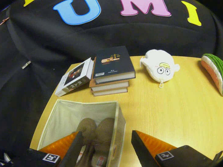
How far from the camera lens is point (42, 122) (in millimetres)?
431

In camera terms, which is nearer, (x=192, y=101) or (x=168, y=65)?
(x=192, y=101)

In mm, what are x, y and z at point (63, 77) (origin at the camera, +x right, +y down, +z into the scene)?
(-321, -55, 616)

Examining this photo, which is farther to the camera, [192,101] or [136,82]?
[136,82]

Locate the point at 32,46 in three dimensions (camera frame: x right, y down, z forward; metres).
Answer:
(-0.703, -0.410, 0.642)

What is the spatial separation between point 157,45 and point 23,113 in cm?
125.7

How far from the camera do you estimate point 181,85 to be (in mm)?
401

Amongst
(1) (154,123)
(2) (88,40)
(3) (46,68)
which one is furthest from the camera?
(3) (46,68)

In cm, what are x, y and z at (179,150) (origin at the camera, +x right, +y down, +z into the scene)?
(6.8, 7.1, 5.9)

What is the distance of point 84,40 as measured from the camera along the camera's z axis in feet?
2.192

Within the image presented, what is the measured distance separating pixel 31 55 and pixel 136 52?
931mm

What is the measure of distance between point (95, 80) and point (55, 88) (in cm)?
66.9

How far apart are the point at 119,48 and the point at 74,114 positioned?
0.469 meters

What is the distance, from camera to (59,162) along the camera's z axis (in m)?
0.052

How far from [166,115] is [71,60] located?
2.728 ft

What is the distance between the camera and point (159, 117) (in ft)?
1.065

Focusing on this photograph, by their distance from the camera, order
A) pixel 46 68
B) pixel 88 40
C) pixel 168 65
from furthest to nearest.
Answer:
1. pixel 46 68
2. pixel 88 40
3. pixel 168 65

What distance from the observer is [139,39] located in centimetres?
62.1

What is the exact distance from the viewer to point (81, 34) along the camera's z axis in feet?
2.071

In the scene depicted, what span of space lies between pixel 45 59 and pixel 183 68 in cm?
107.9

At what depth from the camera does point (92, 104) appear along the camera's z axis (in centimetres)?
24.6

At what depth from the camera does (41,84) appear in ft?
2.740

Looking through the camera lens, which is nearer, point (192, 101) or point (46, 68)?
point (192, 101)
